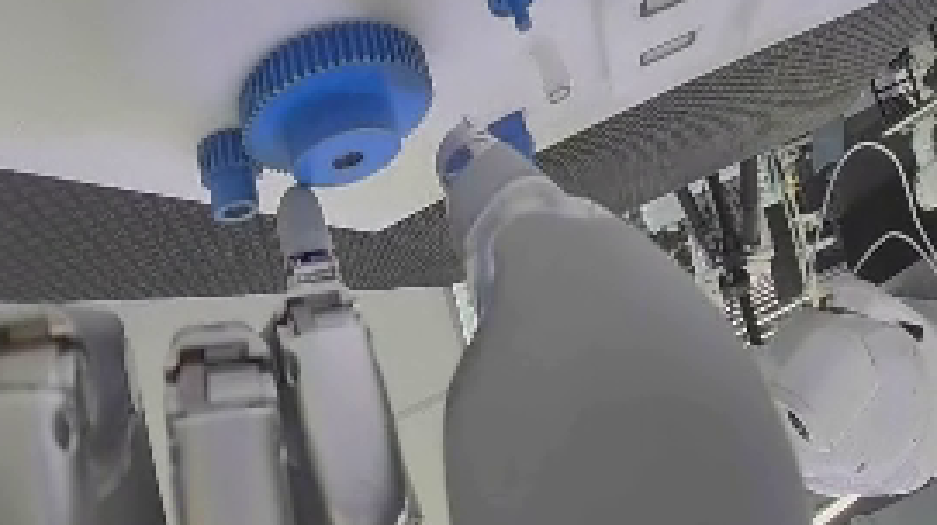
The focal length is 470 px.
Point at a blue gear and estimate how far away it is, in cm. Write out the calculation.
Pixel: (333, 101)
Edges: (335, 22), (335, 184)
Size in pixels = 184 − 22 = 162 px
True size ≈ 4.6 cm
Distance = focal length × true size / size in pixels = 470 × 4.6 / 162 = 13.3 cm
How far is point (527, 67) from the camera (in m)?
0.173
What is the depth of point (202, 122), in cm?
13.4
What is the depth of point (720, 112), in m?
0.315
